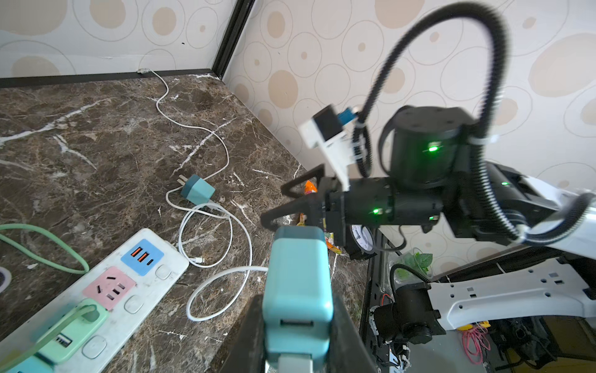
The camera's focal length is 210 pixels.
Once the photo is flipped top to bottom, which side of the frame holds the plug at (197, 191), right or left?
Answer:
left
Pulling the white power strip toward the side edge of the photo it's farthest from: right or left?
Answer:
right
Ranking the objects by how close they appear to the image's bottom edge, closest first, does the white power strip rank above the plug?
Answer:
yes
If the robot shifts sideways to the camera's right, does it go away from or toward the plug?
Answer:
away from
